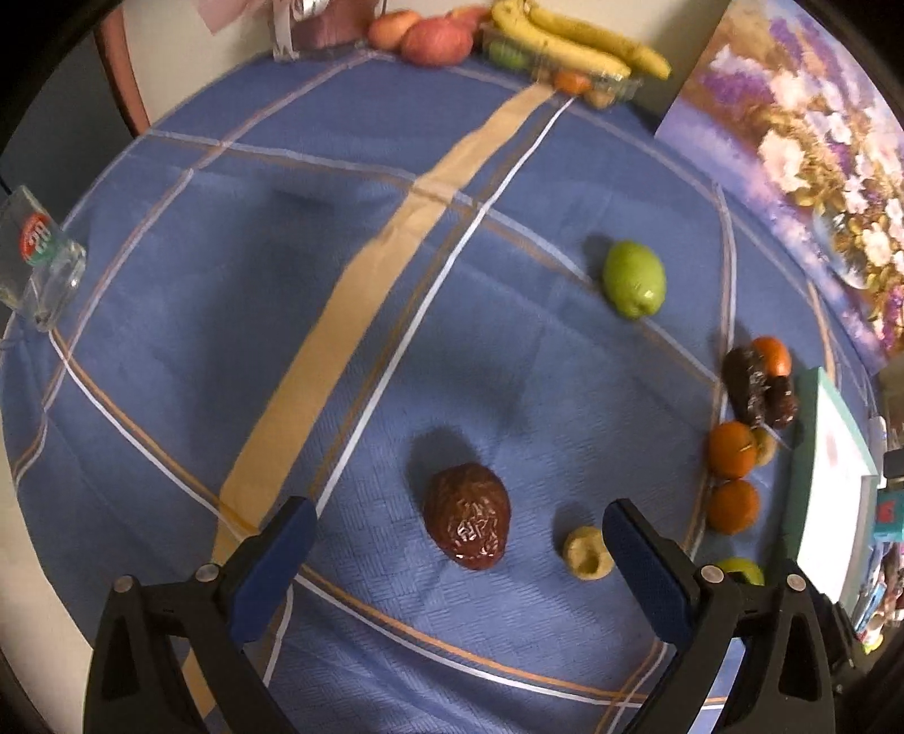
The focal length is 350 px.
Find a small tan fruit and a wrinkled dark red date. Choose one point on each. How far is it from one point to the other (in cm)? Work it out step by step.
Small tan fruit: at (587, 551), depth ≈ 13.1 cm
Wrinkled dark red date: at (468, 524), depth ≈ 11.9 cm
Gap across the image ≈ 5.6 cm
Depth gap = 13.1 - 11.9 = 1.2 cm
Straight-line distance = √(gap across the image² + depth gap²) = √(5.6² + 1.2²) = 5.7 cm
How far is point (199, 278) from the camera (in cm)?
14.8
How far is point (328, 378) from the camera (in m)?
0.147
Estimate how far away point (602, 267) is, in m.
0.185
